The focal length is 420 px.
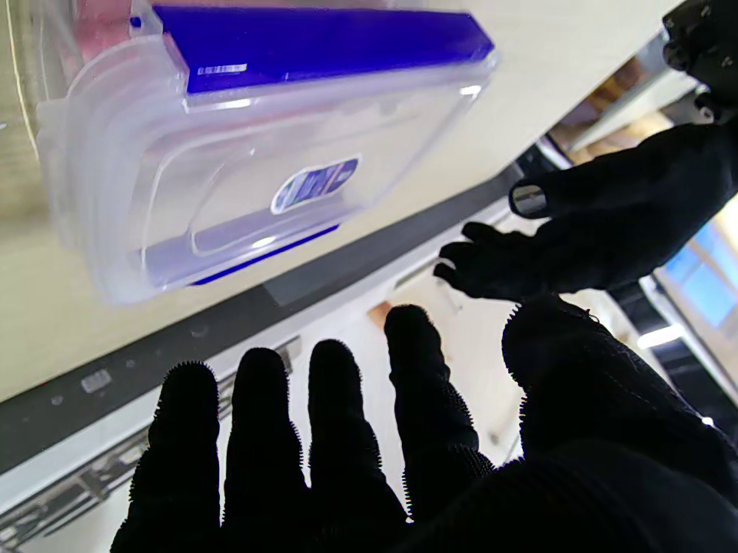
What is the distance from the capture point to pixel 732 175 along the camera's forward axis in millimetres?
205

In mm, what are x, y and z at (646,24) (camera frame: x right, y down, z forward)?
(390, -354, 572)

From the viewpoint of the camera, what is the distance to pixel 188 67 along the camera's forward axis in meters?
0.110

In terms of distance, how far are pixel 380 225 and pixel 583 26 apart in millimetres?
386

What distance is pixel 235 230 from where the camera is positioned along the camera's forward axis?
20.3 cm

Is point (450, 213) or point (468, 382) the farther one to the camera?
point (450, 213)

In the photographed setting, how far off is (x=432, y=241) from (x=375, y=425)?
37.5 centimetres

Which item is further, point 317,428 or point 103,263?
point 103,263

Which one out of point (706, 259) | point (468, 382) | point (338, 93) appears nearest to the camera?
point (338, 93)

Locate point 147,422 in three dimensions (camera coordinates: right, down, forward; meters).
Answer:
(-0.244, 0.162, 0.470)

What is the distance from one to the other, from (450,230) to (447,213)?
0.037 metres

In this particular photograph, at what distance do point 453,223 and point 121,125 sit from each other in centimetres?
78.2

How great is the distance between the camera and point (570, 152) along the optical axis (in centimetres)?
144.8

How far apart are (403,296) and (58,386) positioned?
0.499m

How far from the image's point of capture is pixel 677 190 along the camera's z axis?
0.195 m

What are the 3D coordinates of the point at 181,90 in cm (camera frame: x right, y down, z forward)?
(-4.9, -4.9, 11.2)

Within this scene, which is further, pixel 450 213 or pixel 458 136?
pixel 450 213

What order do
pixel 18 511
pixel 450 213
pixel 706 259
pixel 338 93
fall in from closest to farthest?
pixel 338 93 → pixel 18 511 → pixel 450 213 → pixel 706 259

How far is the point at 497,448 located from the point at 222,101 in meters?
0.705

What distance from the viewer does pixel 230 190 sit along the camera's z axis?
171 mm

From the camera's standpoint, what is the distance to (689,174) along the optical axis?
194 mm

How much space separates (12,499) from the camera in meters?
0.394

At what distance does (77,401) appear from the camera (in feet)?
1.492
